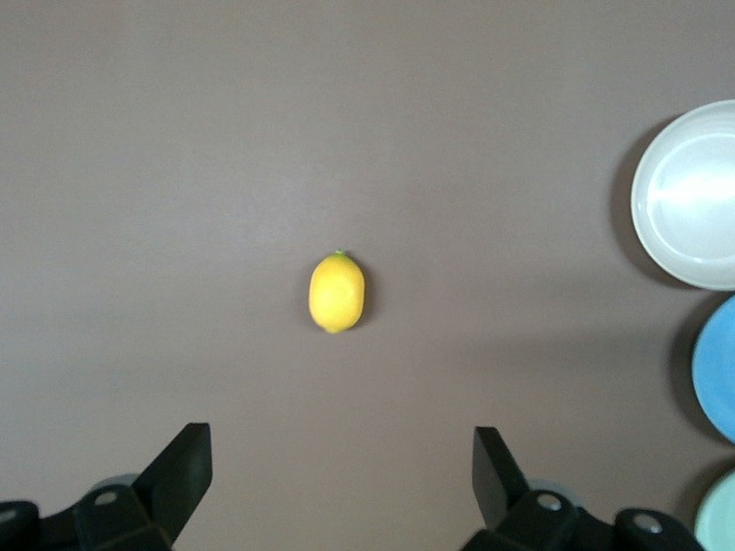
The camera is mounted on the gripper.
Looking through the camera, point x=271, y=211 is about 21.2 inches away.
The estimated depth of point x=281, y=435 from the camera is 22.2 inches.
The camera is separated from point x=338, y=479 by 22.1 inches.
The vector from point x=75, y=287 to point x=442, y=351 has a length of 18.8 inches.
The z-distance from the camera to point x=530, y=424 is 20.9 inches.
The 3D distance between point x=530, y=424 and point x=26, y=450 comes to 26.1 inches.
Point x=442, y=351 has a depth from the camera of 21.0 inches.
